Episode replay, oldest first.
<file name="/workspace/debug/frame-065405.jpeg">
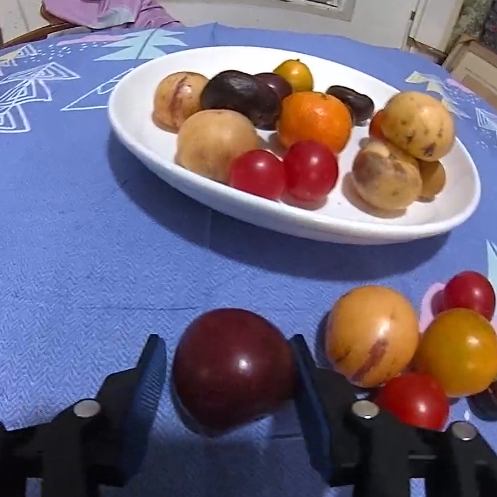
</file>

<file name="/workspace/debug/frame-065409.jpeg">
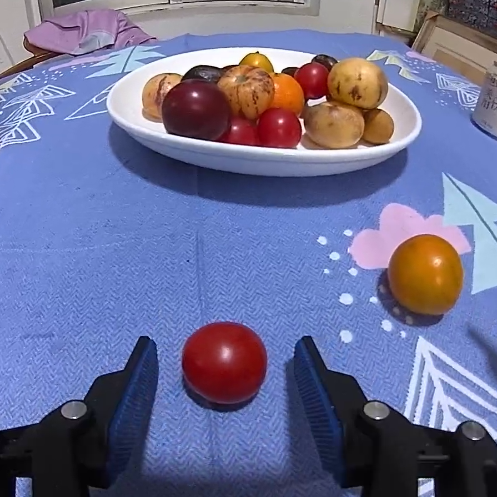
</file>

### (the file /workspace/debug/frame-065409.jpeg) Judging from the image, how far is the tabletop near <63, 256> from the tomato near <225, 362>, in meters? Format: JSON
{"result_m": 0.117}

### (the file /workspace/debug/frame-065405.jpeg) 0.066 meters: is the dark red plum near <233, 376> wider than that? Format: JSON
{"result": false}

